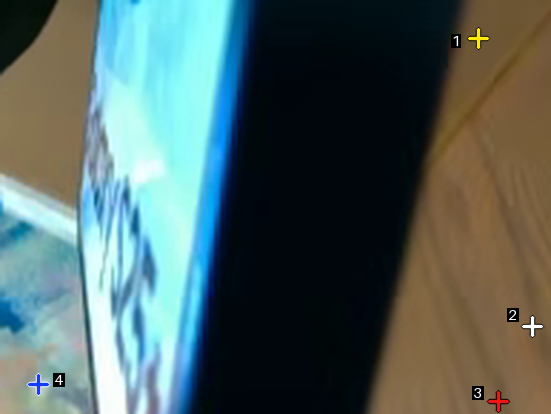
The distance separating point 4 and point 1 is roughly 58.2 centimeters.
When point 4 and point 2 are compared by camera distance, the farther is point 4.
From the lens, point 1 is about 80.9 centimeters away.
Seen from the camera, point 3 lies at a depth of 58.3 centimeters.
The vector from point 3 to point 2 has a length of 5.0 centimeters.
